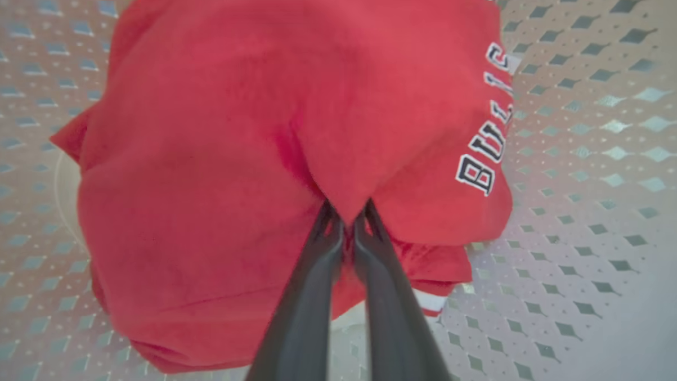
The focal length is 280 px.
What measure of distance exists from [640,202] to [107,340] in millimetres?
253

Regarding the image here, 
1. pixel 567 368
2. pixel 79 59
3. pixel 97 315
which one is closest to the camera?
pixel 567 368

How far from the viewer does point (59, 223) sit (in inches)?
5.27

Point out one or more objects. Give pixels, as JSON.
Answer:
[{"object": "red clothing", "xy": [232, 133]}]

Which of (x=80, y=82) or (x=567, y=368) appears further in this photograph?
(x=80, y=82)

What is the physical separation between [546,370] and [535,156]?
9.9cm

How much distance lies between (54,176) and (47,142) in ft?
0.06

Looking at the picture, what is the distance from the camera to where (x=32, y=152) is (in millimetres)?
119

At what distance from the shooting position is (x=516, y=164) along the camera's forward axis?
0.498 ft

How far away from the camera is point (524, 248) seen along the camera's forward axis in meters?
0.13

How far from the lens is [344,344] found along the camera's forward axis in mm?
153

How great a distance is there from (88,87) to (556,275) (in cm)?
22.6

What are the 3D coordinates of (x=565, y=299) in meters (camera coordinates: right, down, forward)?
(0.090, 0.043, 0.106)

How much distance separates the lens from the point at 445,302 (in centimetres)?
13.8

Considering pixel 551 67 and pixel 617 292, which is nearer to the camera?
pixel 617 292

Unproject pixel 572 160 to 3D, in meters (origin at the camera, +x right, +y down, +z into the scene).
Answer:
(0.111, -0.014, 0.127)

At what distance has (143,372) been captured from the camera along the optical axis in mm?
142

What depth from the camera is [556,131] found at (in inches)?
5.13
